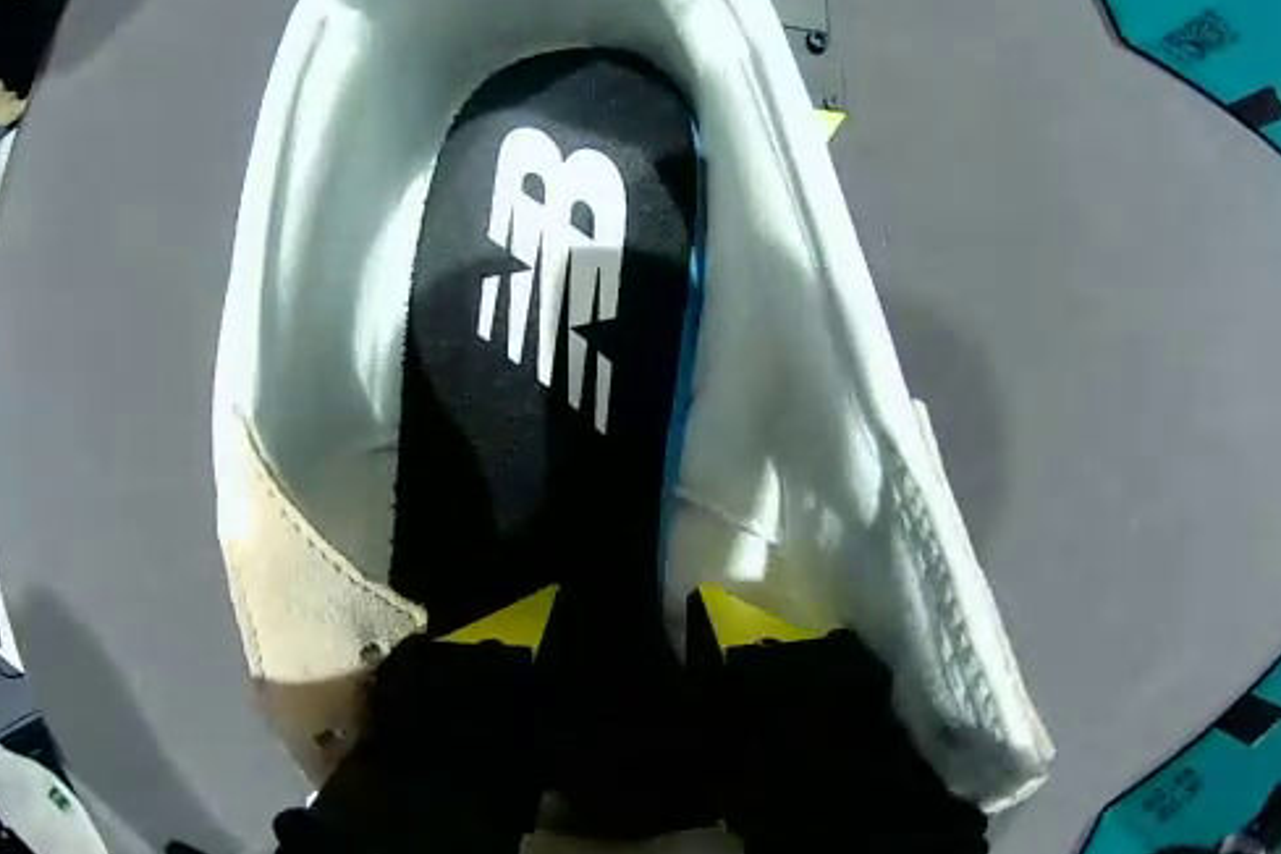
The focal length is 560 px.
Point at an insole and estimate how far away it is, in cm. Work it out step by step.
Location: (551, 289)
Endpoints: (402, 433), (671, 443)
Size in the image = sqrt((671 - 402)^2 + (443 - 433)^2) = 269 px
Physical size ≈ 5.6 cm
Depth = focal length * physical size / size in the image = 560 * 5.6 / 269 = 11.7 cm
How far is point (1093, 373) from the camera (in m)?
0.15
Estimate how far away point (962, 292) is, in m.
0.15
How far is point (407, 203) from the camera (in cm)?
10.3
